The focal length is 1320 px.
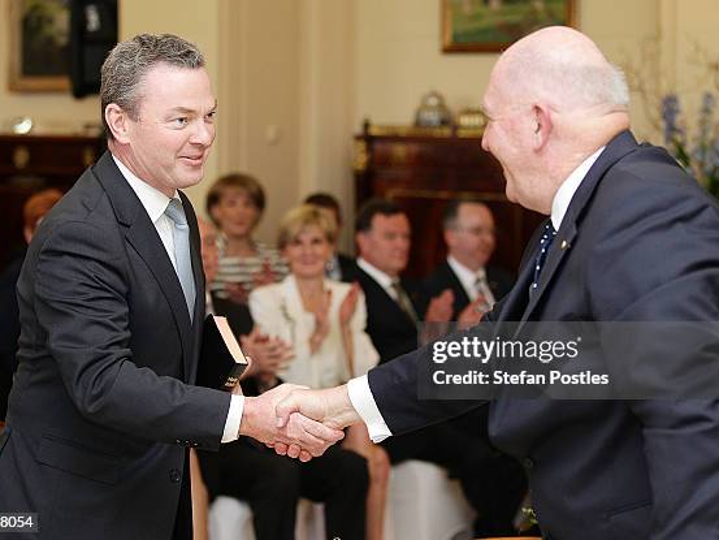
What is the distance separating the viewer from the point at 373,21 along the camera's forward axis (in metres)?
8.94

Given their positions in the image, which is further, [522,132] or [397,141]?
[397,141]

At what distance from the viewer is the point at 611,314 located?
78.8 inches

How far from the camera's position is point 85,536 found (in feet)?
8.30

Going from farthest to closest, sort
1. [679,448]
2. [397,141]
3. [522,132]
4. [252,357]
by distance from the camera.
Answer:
[397,141] → [252,357] → [522,132] → [679,448]

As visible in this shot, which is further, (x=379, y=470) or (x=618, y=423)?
(x=379, y=470)

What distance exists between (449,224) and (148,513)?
12.9ft

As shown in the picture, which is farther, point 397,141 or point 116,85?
point 397,141

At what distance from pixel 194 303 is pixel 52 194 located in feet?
12.1

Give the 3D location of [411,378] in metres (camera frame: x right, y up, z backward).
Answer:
(0.10, -0.22, -2.66)

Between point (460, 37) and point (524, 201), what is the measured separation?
21.4 feet

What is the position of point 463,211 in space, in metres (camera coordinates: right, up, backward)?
(0.51, 0.29, -6.44)

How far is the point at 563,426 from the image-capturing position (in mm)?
2127

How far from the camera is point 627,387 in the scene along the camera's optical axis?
2.00 metres

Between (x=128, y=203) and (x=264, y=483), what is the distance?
202 cm

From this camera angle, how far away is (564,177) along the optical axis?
2.23 meters

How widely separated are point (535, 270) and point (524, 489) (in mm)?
3063

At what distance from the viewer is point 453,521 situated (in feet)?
16.5

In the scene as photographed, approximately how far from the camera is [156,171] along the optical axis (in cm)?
259

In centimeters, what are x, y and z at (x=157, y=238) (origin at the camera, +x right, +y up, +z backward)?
(-39, 6, -257)

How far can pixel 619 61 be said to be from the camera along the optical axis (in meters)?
8.16

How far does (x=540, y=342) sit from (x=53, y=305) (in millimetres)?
888

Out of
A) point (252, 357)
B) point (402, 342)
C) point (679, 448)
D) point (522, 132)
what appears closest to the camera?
point (679, 448)
